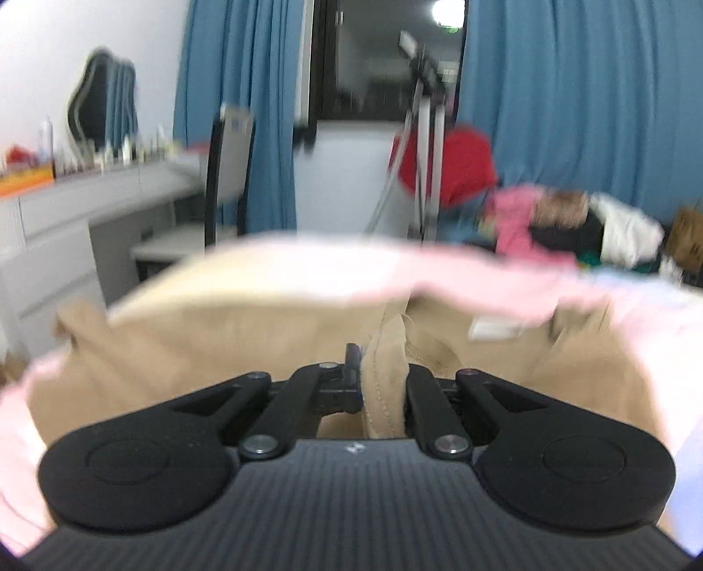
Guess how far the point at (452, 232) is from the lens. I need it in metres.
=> Looks like 1.189 metres.
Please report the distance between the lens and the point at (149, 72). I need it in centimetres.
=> Roughly 118.0 centimetres from the viewpoint.
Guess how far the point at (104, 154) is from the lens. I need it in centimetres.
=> The point at (104, 154) sits about 106.0 centimetres away.
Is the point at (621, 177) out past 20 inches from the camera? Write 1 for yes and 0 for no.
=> 1
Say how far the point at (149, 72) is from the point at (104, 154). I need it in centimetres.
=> Roughly 51.9 centimetres in a straight line.
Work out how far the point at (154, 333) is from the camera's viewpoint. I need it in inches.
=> Approximately 7.3 inches.
